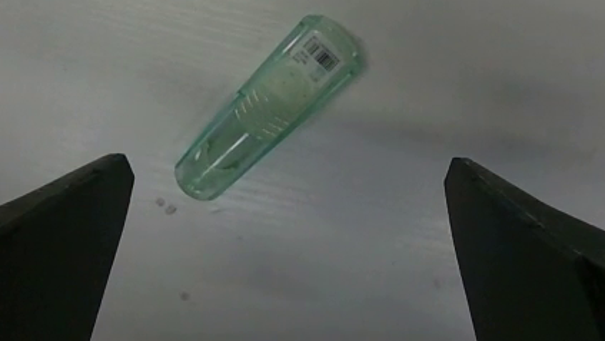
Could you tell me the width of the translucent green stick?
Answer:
1.0 inches
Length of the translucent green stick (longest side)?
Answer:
3.4 inches
